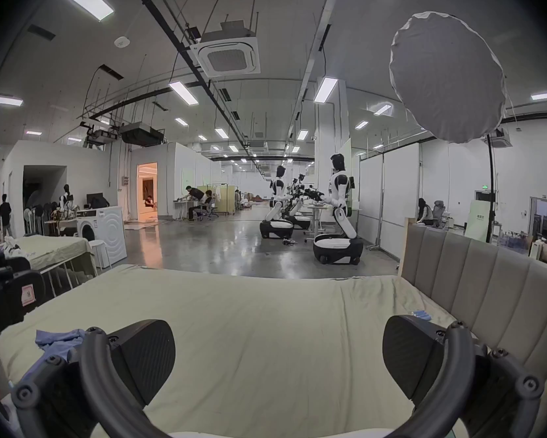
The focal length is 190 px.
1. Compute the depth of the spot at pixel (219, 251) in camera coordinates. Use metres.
3.194 m
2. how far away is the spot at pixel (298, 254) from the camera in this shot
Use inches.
120.2 in
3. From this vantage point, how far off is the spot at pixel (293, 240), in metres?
3.990 m
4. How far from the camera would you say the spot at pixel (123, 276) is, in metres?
0.896 m
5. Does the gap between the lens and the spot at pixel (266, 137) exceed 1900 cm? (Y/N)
N
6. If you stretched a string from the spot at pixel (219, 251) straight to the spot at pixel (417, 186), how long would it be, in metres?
3.304 m
